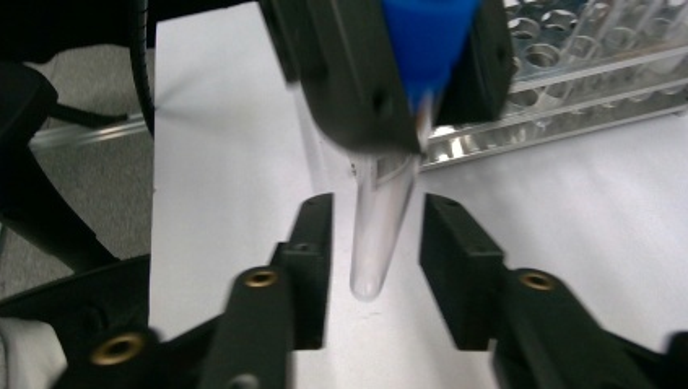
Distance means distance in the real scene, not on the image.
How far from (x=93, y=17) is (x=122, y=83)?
10.71 inches

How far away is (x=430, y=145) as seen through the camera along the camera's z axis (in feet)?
0.782

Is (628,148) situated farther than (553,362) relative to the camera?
Yes

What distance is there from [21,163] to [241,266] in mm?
257

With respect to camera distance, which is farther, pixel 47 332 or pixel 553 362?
pixel 47 332

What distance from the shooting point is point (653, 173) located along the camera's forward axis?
23.5 centimetres

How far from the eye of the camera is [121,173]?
1129 mm

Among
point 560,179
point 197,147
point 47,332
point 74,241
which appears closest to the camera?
point 560,179

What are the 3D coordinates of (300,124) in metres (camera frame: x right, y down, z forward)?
(-0.035, -0.055, 0.280)

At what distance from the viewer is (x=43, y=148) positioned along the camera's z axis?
3.968ft

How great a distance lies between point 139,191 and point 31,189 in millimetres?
815

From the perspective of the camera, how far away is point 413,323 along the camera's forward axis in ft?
0.656

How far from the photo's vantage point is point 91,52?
1467 millimetres

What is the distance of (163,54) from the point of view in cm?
33.4

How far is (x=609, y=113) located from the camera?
244mm

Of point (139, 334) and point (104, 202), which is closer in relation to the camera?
point (139, 334)

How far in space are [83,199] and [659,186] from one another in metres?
1.339

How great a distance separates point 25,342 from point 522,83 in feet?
1.385

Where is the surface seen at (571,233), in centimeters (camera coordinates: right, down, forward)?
(14.2, 2.4, 21.9)

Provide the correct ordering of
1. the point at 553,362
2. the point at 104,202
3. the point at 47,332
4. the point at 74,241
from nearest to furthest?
the point at 553,362, the point at 47,332, the point at 74,241, the point at 104,202

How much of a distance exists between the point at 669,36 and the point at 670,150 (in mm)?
87

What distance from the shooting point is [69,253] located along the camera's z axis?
0.436 meters

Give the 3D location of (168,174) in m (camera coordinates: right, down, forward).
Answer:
(-0.132, -0.015, 0.265)
